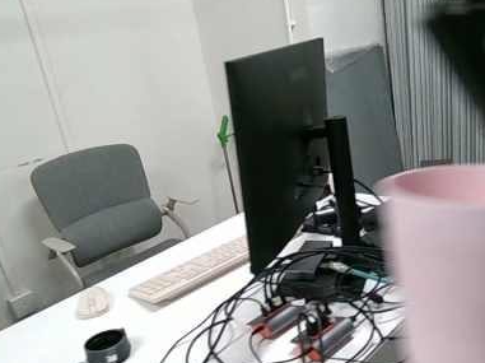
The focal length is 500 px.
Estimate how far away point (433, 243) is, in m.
0.222
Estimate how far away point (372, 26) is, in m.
2.418
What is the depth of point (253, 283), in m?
1.041
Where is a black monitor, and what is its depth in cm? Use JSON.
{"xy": [276, 147], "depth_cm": 80.0}
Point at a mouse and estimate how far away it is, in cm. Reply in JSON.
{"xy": [93, 303], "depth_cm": 104.3}
